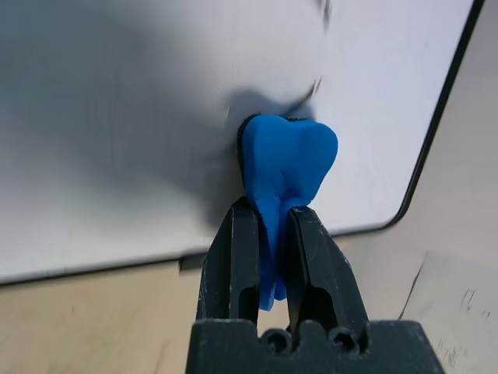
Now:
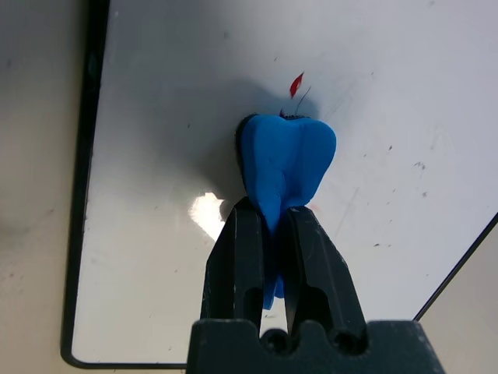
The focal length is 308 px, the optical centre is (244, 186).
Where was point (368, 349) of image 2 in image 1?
on the gripper
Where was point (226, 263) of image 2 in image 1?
on the gripper
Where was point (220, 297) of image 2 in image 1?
on the gripper
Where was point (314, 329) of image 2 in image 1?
on the gripper
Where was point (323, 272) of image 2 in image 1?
on the gripper
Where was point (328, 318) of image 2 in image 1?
on the gripper
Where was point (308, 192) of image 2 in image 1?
on the gripper
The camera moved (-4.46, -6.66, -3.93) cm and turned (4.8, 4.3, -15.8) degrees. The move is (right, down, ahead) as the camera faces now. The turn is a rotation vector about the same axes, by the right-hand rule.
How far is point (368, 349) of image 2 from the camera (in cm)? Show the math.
Same point in image 1: it moves with the camera, so can't triangulate
Depth by eye ≈ 6.0 cm
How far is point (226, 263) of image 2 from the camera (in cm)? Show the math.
Same point in image 1: it moves with the camera, so can't triangulate
Depth by eye ≈ 8.7 cm
